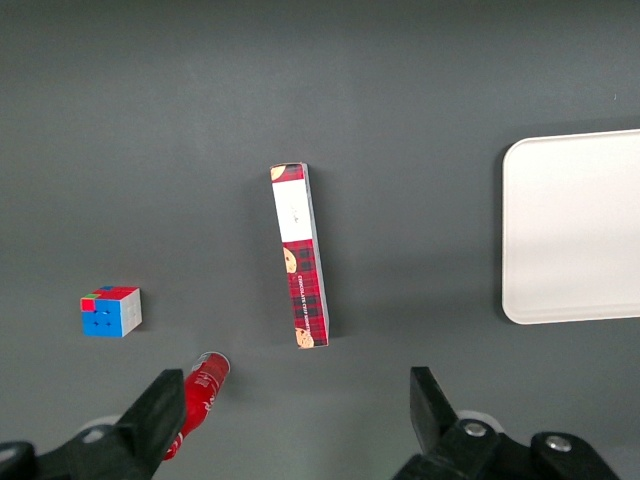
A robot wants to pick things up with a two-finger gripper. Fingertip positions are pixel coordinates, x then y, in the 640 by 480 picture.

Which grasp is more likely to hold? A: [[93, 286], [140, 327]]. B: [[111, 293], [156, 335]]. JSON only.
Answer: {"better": "A", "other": "finger_hits_object"}

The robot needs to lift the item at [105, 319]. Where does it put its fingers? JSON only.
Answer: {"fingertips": [[99, 284], [129, 334]]}

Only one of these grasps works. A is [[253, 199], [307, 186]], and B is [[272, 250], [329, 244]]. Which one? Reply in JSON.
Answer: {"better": "B", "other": "off_balance"}

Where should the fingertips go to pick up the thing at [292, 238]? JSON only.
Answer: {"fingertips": [[279, 258], [324, 252]]}

